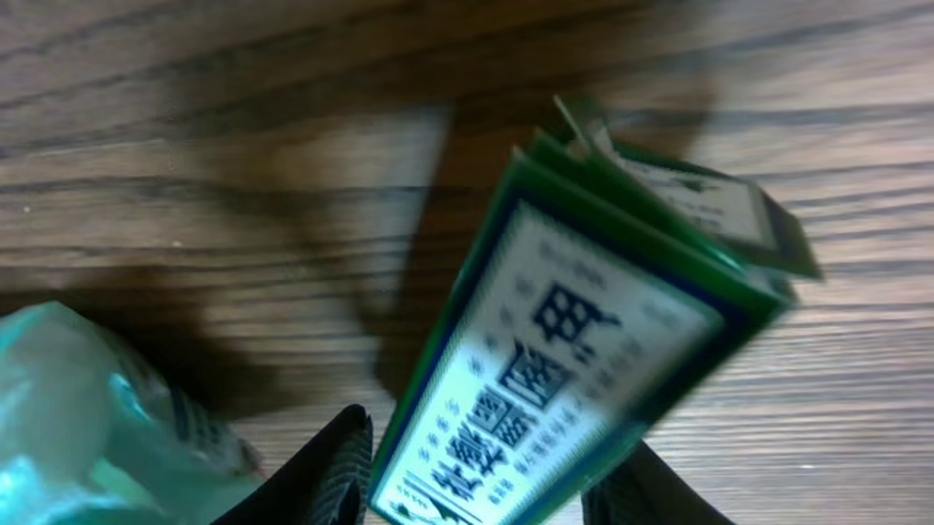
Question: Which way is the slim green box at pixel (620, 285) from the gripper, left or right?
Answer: Right.

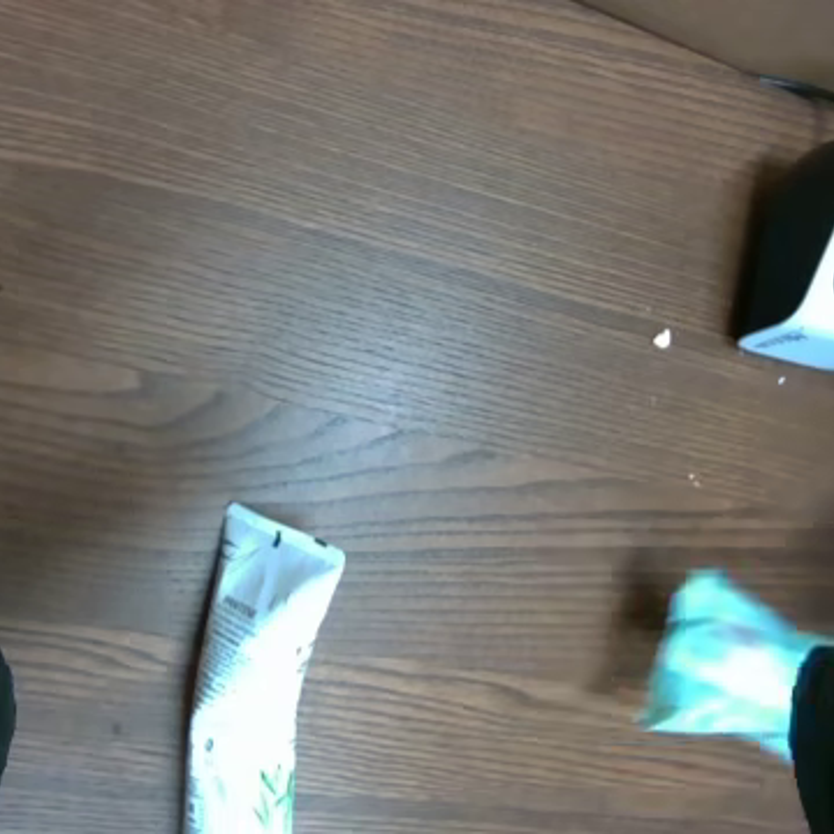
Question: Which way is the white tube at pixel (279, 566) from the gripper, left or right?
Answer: Left.

